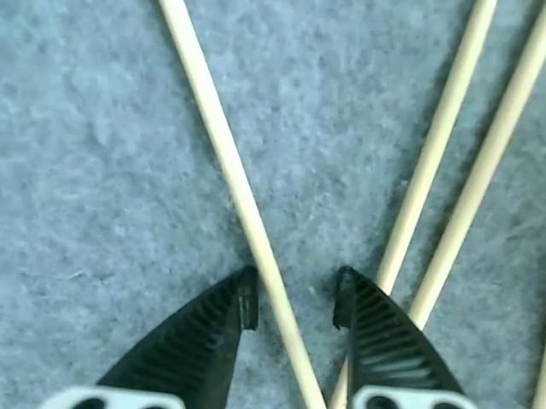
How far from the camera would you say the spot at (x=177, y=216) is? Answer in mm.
About 112 millimeters
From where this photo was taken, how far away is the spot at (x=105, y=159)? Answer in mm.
About 107 millimeters
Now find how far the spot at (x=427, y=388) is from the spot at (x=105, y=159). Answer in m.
About 0.097 meters
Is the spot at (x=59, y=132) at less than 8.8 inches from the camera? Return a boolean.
True
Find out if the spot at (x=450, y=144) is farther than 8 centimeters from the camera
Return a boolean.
True
